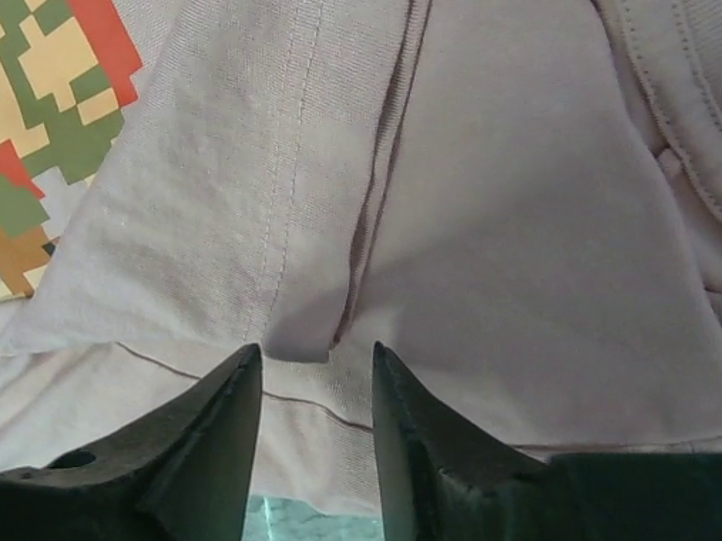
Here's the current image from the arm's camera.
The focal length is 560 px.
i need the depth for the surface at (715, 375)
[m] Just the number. 0.130
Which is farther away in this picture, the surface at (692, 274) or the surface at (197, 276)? surface at (197, 276)
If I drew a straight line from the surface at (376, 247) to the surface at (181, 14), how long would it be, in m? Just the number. 0.074
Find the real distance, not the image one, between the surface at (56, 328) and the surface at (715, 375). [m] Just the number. 0.191
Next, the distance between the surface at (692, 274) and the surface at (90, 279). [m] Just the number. 0.162
